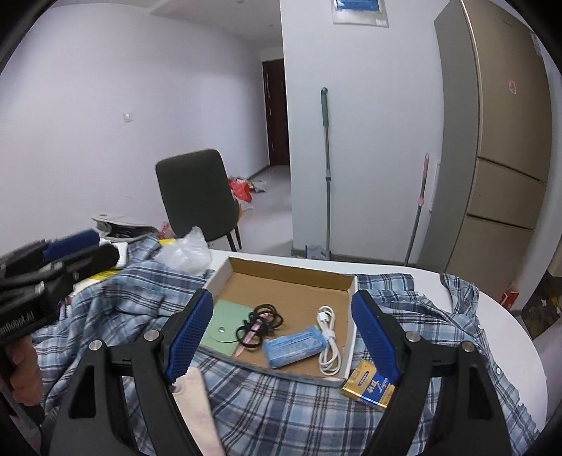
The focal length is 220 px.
Kindly provide the distance between the surface at (123, 266) and the surface at (267, 180). Give it in centimetres. Roughly is fine.
315
The surface at (123, 266) is how far from the camera (centimetres)? Roughly is fine.
41
the surface at (118, 286) further than 10 centimeters from cam
Yes or no?
Yes
